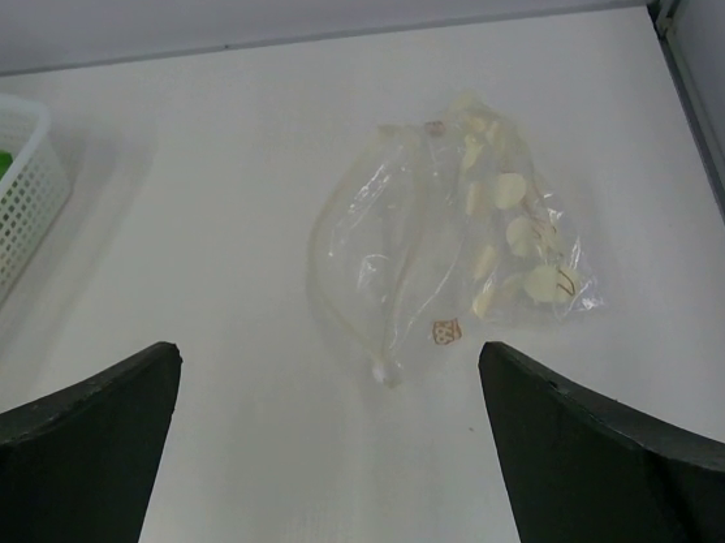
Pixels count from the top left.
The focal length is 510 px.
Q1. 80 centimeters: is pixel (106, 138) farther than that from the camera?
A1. Nope

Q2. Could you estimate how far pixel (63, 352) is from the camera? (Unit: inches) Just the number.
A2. 19.4

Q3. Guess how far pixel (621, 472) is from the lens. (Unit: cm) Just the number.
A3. 7.8

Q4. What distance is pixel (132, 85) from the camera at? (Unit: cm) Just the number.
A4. 68.0

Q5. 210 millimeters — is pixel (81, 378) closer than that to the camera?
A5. Nope

